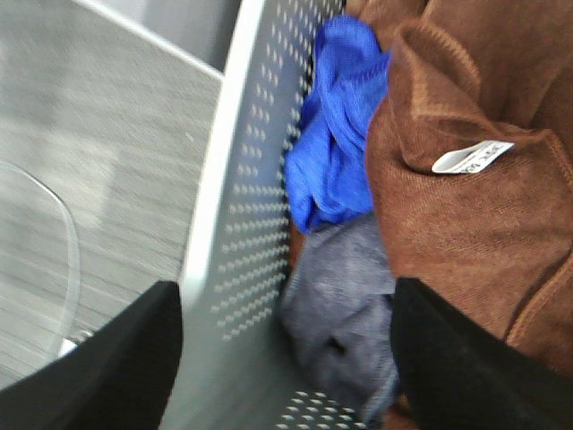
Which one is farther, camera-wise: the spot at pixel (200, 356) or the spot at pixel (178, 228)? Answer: the spot at pixel (178, 228)
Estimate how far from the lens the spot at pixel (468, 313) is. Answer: 22 centimeters
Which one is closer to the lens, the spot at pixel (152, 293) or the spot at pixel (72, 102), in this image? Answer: the spot at pixel (152, 293)
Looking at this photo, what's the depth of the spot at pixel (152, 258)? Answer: 136 centimeters
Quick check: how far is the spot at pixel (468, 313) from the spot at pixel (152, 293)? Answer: 17 centimeters
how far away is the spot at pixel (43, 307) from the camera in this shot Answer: 149 centimeters
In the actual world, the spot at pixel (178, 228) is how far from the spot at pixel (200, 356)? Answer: 115 centimeters
